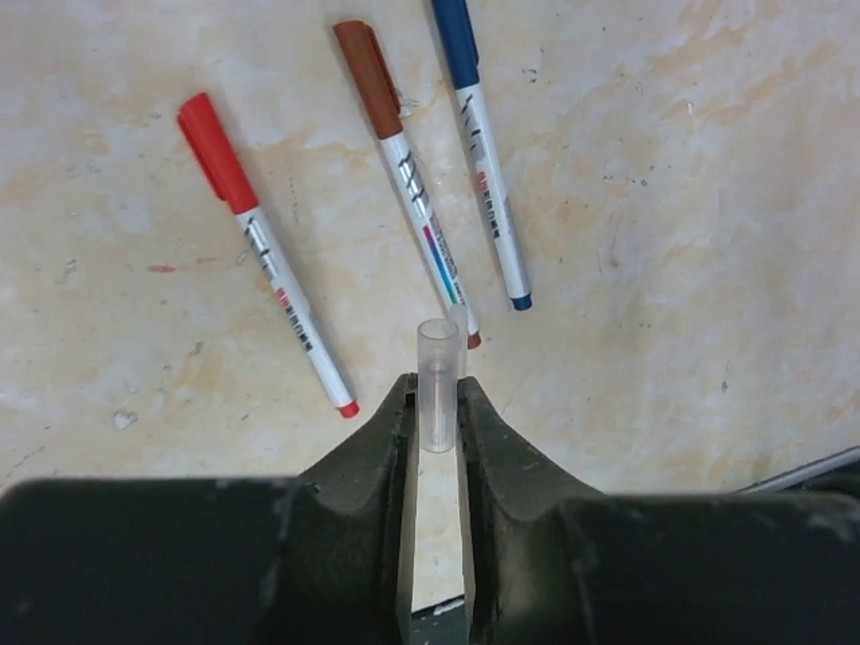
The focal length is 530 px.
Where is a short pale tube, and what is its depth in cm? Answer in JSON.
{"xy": [437, 335], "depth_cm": 14.5}
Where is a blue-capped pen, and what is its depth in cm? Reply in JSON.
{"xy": [488, 188], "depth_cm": 22.0}
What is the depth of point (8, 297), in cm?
19.1
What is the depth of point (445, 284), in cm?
22.8
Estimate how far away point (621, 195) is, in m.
0.25
